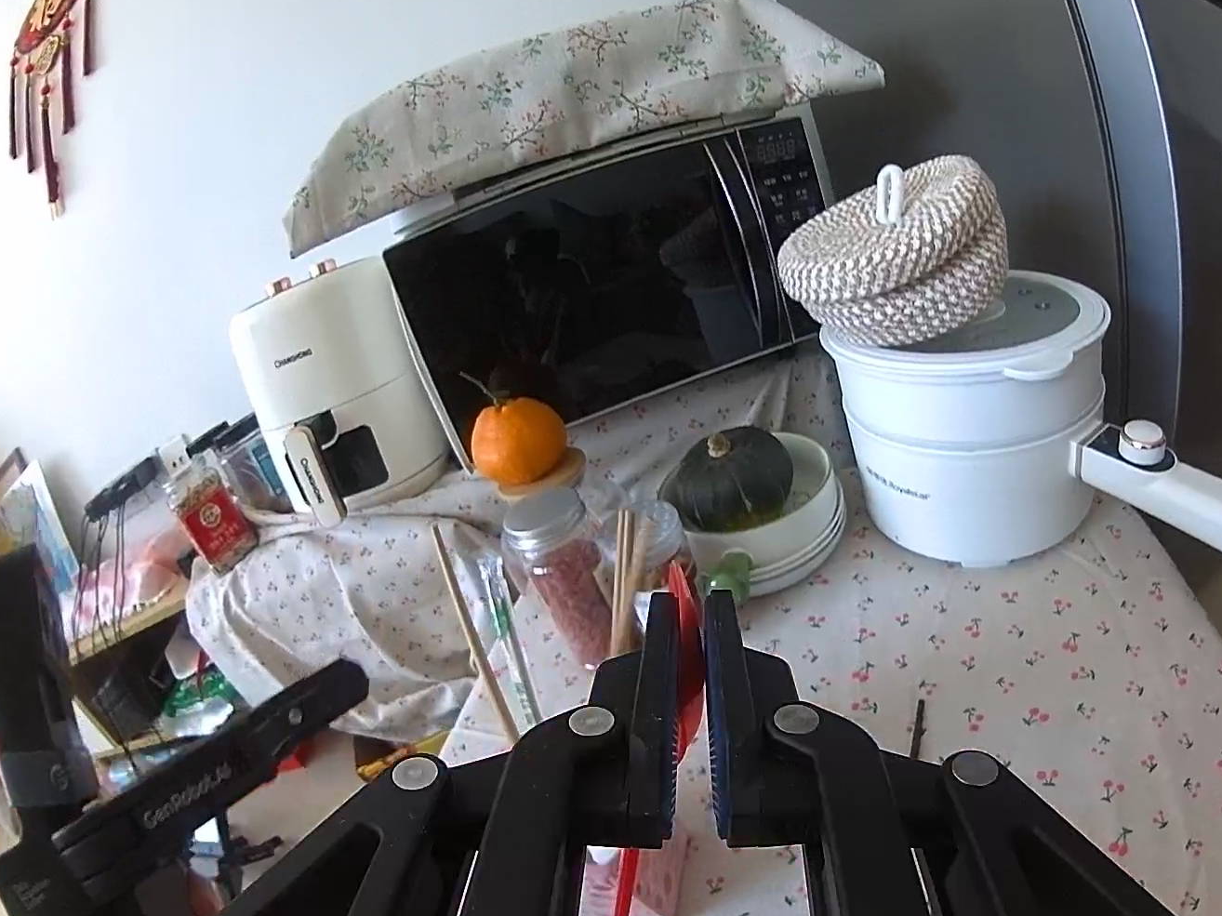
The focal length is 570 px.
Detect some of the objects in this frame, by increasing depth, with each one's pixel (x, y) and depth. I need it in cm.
wooden chopsticks: [630, 543]; 25.2 cm
woven basket: [914, 264]; 30.8 cm
glass jar: [550, 547]; 37.2 cm
glass jar: [659, 525]; 38.1 cm
white bowl: [809, 512]; 42.7 cm
orange fruit: [519, 440]; 44.7 cm
dark green pumpkin: [737, 478]; 44.8 cm
black microwave oven: [596, 284]; 53.8 cm
white air fryer: [334, 386]; 54.7 cm

